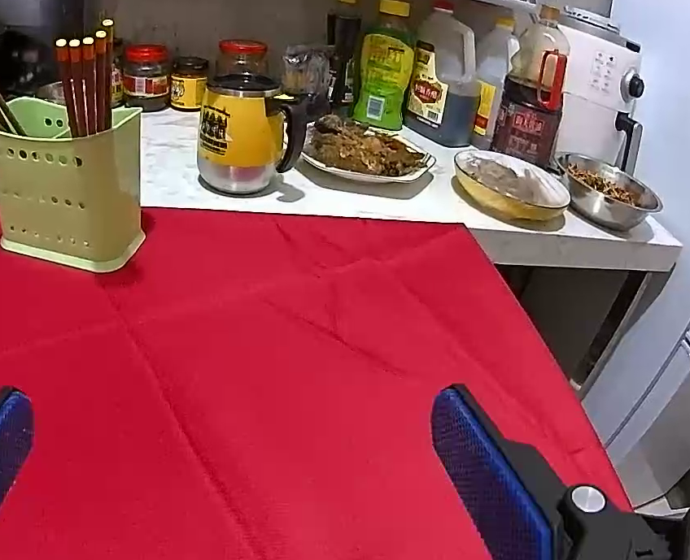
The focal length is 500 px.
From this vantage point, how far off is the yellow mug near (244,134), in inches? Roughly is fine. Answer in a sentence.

The range from the camera to the yellow mug near (244,134) is 21 in.

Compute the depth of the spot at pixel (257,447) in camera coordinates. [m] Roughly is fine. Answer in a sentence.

The camera is separated from the spot at pixel (257,447) by 0.31 m.

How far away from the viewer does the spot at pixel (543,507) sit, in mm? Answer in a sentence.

In this image, the depth of the spot at pixel (543,507) is roughly 76 mm.

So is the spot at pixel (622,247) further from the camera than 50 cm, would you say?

Yes.

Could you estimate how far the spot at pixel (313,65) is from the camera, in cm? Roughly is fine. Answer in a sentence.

The spot at pixel (313,65) lies at roughly 81 cm from the camera.

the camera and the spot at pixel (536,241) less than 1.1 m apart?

Yes.

